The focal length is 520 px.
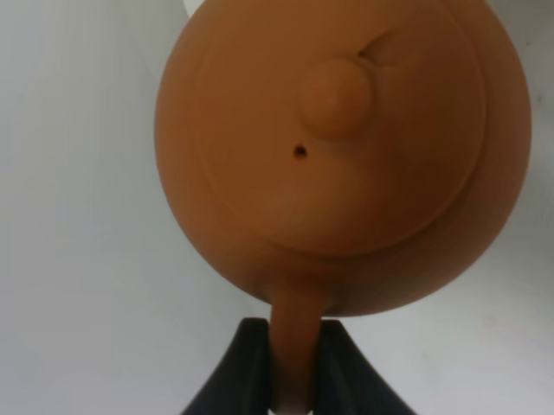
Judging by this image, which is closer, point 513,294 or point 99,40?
point 513,294

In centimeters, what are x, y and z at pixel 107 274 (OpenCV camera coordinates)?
(-10.8, 4.5, 34.1)

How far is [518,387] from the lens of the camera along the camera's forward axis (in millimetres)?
207

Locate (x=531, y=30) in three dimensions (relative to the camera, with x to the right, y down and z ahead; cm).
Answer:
(7.5, -5.1, 15.6)

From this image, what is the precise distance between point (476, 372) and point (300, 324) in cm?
15.5

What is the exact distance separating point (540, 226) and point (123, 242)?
0.25 m

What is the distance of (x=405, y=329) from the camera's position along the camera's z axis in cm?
24.3

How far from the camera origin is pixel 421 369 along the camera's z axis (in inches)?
9.59

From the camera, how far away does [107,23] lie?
13.48 inches

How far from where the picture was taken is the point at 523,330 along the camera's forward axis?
0.642ft

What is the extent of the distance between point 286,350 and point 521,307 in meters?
0.13

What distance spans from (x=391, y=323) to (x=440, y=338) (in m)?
0.03

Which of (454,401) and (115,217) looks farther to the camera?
(115,217)

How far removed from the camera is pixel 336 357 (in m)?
0.09

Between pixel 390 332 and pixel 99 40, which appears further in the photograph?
pixel 99 40

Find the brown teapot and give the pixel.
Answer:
[346, 146]

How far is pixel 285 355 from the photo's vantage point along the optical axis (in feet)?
0.32

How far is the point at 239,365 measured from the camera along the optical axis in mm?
84
